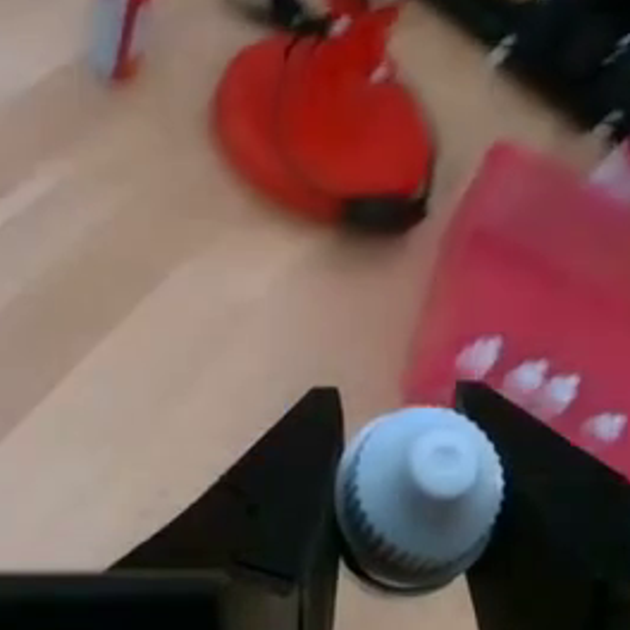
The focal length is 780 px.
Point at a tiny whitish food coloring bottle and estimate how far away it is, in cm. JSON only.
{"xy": [418, 499], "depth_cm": 7.3}
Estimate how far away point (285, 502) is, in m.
0.071
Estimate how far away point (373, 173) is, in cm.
47.7
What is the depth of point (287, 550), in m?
0.062
